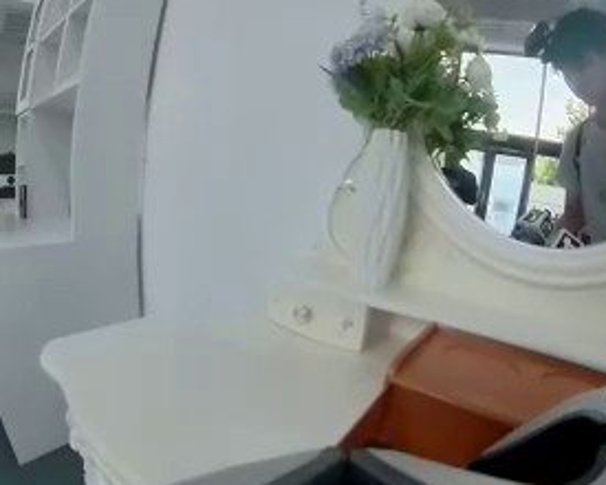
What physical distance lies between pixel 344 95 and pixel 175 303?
91.2 cm

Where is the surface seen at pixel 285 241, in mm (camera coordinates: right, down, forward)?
(-40, -3, 748)

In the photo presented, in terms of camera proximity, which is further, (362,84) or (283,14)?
(283,14)

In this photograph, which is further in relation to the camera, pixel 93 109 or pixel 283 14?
pixel 93 109

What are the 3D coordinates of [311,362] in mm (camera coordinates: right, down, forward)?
(9, 150, 399)

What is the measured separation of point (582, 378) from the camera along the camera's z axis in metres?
0.25

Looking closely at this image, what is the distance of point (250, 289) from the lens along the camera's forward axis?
2.738 feet

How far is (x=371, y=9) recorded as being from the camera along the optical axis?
0.43 m

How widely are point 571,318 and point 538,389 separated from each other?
7.90 inches

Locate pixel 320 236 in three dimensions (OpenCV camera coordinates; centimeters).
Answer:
(3.2, -1.1, 61.2)

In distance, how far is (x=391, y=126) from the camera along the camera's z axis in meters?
0.41

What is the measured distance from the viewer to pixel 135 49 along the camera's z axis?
1.05 m

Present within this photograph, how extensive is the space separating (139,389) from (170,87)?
1.02 metres

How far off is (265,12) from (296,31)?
14.3cm

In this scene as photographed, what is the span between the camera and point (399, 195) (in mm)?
413

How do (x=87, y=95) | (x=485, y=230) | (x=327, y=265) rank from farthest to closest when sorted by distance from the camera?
(x=87, y=95)
(x=327, y=265)
(x=485, y=230)

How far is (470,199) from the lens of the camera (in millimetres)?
472

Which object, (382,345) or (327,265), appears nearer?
(382,345)

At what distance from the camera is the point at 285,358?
406mm

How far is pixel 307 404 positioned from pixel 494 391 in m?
0.18

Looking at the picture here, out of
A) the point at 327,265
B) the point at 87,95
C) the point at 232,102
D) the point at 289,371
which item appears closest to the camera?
the point at 289,371

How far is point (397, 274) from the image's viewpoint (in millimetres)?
516

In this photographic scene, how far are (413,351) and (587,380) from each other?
189 mm
